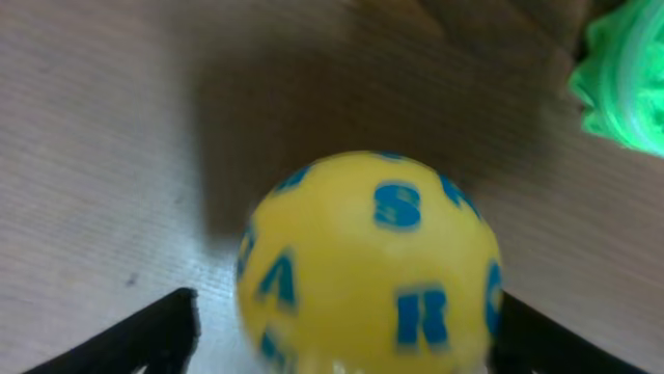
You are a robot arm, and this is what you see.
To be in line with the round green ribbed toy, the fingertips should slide 8.1 cm right.
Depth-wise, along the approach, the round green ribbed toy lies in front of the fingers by 2.7 cm.
